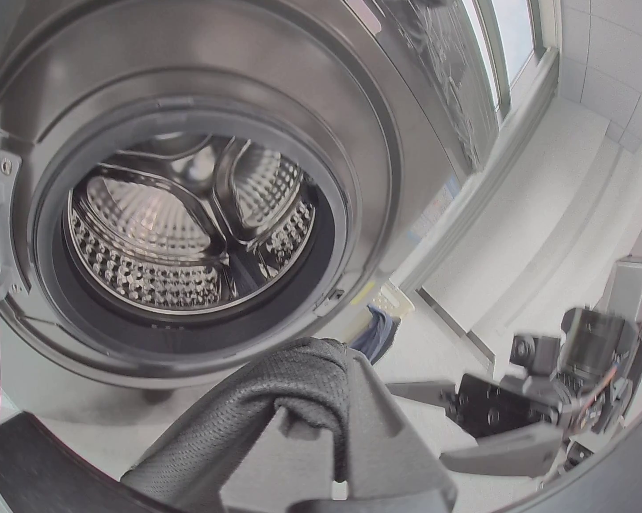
Q1. Estimate how far from the lens the surface at (168, 390) is. In centimeters, please. No need to be exact. Spell it out.
A1. thirty-one centimetres

Q2. Work out how far the drum at (183, 218) is from the camera's viewpoint. In centimeters, please. No need to be exact. Spell it out.
A2. forty-five centimetres

Q3. depth from camera for the surface at (490, 44)
In centimeters, please. No need to be exact. Spell it out.
A3. eighty-six centimetres

